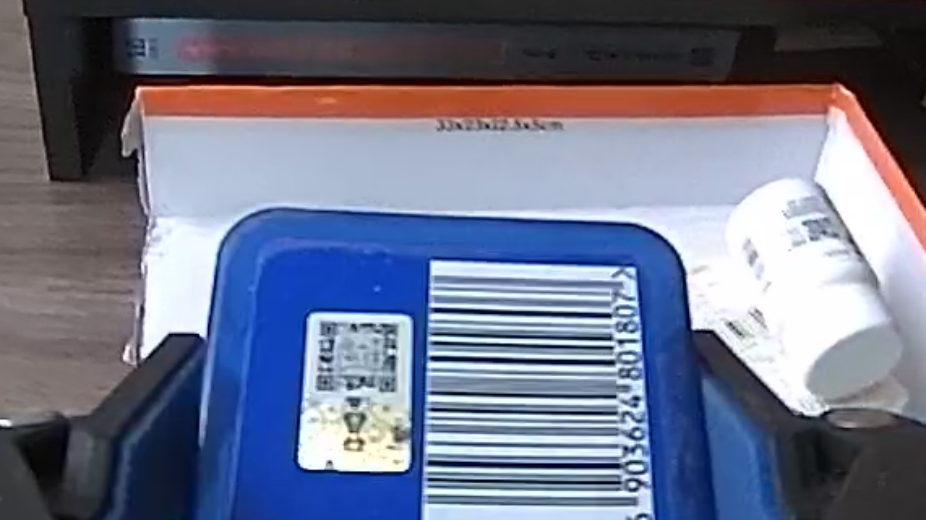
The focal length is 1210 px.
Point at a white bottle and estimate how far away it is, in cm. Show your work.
Location: (785, 234)
Endpoints: (772, 327), (874, 276)
Size in pixels = √((874 - 772)² + (327 - 276)²) = 114 px
Physical size ≈ 2.9 cm
Distance = focal length × physical size / size in pixels = 1210 × 2.9 / 114 = 30.8 cm
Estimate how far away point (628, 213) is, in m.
0.39
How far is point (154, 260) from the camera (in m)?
0.36
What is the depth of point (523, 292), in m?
0.14
